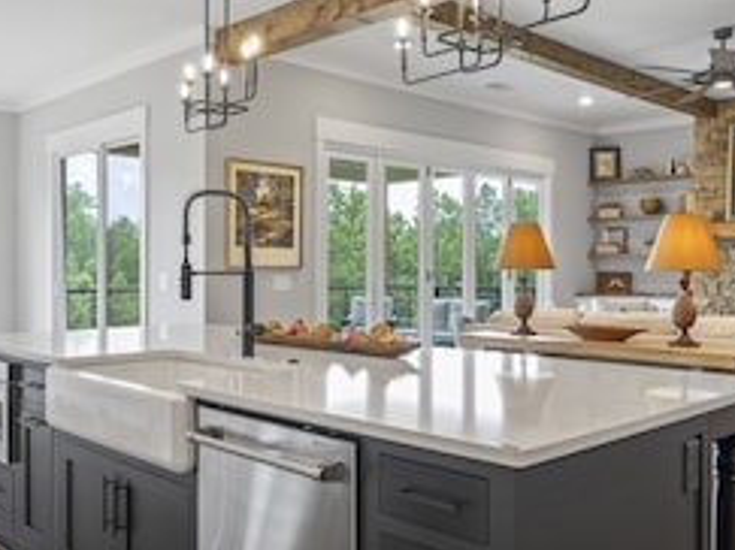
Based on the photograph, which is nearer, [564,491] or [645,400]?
[564,491]

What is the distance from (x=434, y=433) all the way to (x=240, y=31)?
14.3 ft

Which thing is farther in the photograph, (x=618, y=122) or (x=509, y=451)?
(x=618, y=122)

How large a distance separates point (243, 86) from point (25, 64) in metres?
2.00

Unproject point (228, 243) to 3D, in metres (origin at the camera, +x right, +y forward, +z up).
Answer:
(-1.02, 5.80, 0.24)

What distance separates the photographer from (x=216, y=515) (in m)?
2.10

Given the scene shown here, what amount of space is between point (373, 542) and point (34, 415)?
1.74 m

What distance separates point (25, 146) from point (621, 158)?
6.58m

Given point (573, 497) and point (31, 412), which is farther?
point (31, 412)

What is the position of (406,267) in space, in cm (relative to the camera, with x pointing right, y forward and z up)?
(34, 741, 8)

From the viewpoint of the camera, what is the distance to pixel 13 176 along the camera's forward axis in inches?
309

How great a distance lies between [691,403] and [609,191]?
8.22m

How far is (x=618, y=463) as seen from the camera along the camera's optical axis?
5.79ft

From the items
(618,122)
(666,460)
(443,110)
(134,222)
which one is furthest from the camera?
(618,122)

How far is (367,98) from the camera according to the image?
268 inches

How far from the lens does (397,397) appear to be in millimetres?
2022

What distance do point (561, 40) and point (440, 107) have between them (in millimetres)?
1812

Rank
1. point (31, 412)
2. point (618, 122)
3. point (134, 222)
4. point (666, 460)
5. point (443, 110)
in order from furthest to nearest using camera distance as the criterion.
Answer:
point (618, 122) > point (443, 110) > point (134, 222) > point (31, 412) > point (666, 460)

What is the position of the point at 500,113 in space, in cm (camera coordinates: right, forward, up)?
(135, 840, 168)

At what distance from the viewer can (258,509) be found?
1.97 m

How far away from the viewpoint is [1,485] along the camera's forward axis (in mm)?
3210

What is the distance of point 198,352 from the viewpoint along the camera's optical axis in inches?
116

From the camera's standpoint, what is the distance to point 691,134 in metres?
9.12
